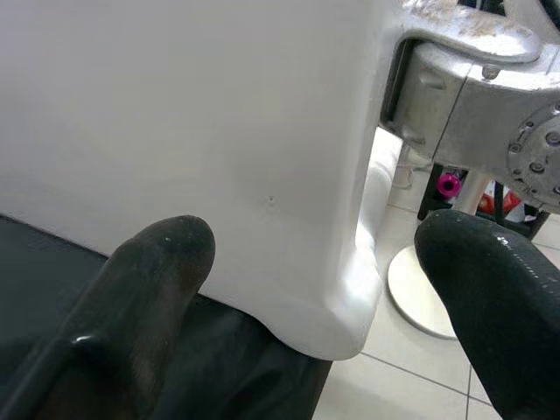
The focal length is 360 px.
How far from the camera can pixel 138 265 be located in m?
0.067

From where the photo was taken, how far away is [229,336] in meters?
0.200

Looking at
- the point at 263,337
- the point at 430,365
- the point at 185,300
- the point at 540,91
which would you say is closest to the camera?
the point at 185,300

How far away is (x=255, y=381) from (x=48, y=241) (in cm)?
14.8

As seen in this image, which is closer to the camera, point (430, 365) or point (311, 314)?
point (311, 314)

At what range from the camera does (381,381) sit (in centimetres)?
81.5

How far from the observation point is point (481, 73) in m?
0.170

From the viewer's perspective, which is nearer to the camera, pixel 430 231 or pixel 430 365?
pixel 430 231

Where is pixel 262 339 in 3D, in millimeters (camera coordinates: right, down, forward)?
(-12, 79, 212)

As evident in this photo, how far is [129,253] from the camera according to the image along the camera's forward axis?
0.070 meters

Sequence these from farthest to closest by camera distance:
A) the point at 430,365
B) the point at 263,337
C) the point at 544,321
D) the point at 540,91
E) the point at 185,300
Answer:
the point at 430,365 → the point at 263,337 → the point at 540,91 → the point at 185,300 → the point at 544,321

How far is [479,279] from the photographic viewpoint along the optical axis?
0.074 metres

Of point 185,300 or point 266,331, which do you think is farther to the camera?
point 266,331

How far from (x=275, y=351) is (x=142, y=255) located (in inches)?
6.56

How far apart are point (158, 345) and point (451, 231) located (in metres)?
0.070

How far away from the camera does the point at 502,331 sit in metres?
0.066

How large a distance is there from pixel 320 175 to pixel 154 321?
0.100 meters

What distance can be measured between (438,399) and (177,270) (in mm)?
901

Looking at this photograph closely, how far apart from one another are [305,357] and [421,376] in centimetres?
73.0

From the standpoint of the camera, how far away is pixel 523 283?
0.063m

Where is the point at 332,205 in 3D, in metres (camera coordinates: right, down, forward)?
(0.022, -0.001, 0.159)

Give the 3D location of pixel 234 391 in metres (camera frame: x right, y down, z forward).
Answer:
(-0.027, 0.103, 0.198)

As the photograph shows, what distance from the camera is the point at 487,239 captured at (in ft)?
0.244
